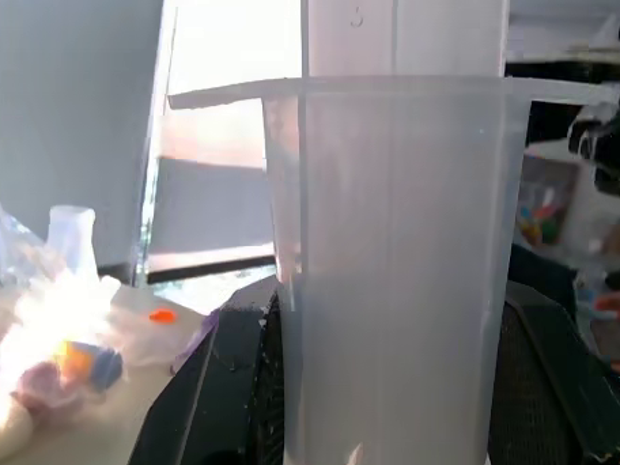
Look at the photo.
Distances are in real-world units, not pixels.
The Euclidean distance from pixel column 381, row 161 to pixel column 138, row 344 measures 21 inches.
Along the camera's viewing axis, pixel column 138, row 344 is 21 inches out.
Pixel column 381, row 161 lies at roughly 3 inches from the camera.
